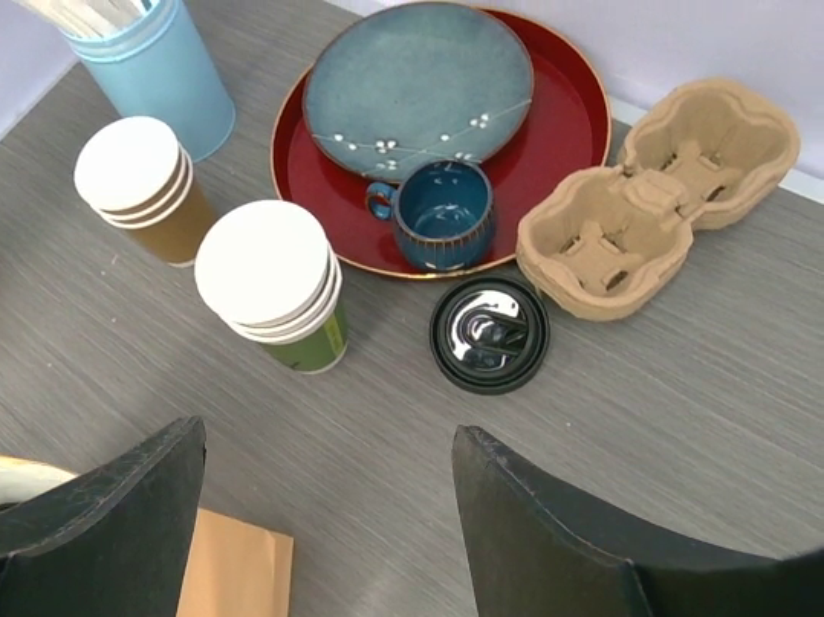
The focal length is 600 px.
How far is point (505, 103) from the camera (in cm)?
53.5
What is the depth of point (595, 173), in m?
0.445
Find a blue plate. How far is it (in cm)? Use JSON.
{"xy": [424, 83], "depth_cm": 56.9}
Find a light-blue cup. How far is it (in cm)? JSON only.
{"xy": [153, 67], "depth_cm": 50.5}
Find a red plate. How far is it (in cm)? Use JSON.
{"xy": [564, 136], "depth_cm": 53.2}
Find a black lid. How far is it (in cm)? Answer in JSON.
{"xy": [489, 324], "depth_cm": 44.1}
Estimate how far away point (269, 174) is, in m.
0.586
